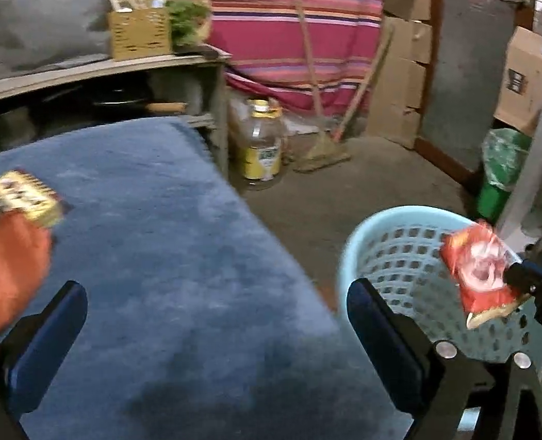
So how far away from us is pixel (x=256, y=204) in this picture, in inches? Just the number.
46.0
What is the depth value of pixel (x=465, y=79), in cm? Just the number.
121.0
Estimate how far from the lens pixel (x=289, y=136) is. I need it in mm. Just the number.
1458
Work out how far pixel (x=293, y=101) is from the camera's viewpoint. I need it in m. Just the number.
1.371
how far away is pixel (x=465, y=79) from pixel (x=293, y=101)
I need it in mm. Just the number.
875
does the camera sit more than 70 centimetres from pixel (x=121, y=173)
no
